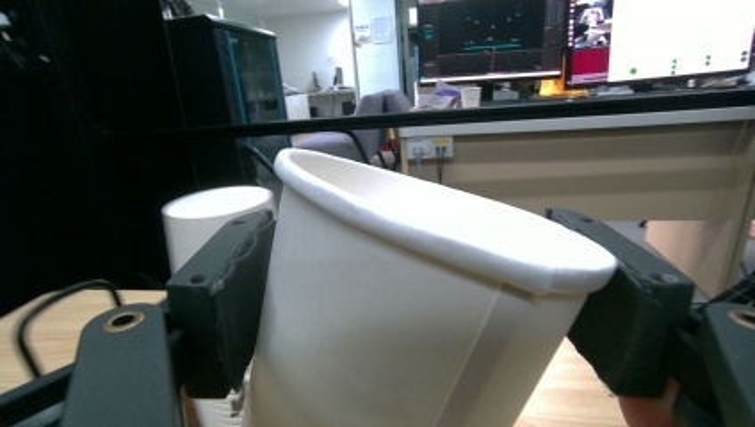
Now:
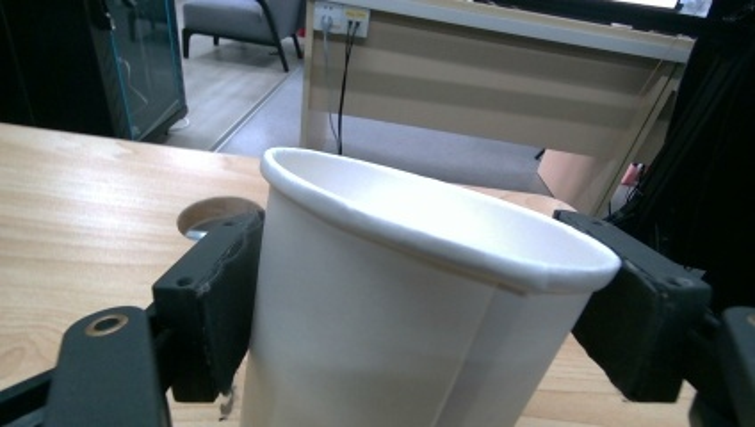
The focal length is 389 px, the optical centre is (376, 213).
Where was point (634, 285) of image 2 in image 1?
on the gripper
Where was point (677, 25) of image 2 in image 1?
[750, 99]
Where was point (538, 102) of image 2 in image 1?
[626, 179]
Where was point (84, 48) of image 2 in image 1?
hidden
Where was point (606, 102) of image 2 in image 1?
[700, 167]
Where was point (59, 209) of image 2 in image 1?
hidden
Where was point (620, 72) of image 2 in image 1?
[706, 138]
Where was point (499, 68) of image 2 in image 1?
[579, 158]
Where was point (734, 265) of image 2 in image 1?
out of view
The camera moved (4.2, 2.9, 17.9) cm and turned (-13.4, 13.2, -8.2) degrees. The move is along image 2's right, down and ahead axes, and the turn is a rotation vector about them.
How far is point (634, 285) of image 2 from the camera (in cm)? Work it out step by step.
Same point in image 1: it moves with the camera, so can't triangulate
Depth by eye ≈ 6.7 cm
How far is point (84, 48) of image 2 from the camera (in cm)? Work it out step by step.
Same point in image 1: hidden, so can't triangulate
Depth by eye ≈ 110.7 cm
